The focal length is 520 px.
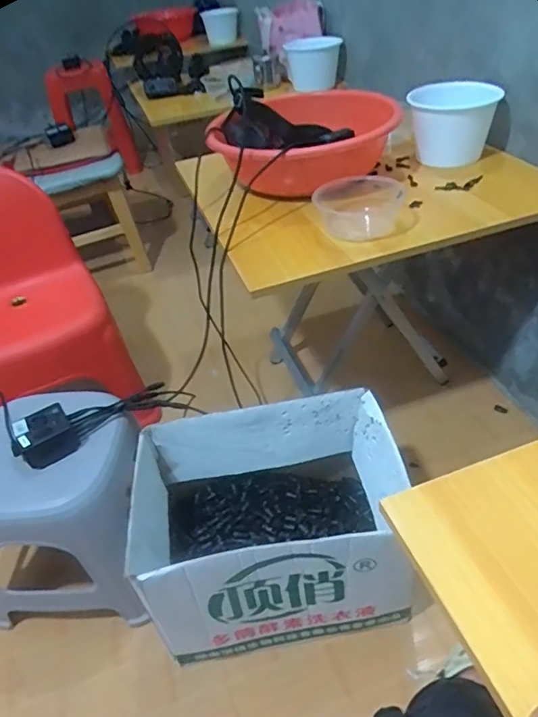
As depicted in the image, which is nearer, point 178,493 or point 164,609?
point 164,609

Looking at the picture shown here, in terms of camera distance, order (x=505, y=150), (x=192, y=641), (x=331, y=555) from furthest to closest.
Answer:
(x=505, y=150)
(x=192, y=641)
(x=331, y=555)

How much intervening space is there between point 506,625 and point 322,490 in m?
0.621

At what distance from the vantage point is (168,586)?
2.255 feet

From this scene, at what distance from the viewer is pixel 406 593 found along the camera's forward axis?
794 millimetres

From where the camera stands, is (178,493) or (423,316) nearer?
(178,493)

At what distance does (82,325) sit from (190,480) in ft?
1.370

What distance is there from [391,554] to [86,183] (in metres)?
1.372

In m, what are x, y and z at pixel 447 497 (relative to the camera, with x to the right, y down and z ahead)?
(0.153, 0.120, 0.451)

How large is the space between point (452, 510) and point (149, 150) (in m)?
2.690

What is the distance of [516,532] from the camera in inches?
16.60

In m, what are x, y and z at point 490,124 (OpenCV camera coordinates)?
(0.410, -0.434, 0.971)

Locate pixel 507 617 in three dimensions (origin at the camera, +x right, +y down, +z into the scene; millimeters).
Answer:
(170, 184, 372)

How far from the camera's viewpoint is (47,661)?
0.894 m

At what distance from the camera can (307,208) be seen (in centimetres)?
93.8

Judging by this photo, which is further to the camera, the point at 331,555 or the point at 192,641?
the point at 192,641

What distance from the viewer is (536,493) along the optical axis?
1.459ft

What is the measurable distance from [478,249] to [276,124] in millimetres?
559

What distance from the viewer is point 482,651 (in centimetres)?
35.2

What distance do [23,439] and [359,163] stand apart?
73.2 centimetres

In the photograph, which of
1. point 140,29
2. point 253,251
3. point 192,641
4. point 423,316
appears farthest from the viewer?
point 140,29

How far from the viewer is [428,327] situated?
56.57 inches

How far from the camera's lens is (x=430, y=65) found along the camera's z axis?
44.56 inches
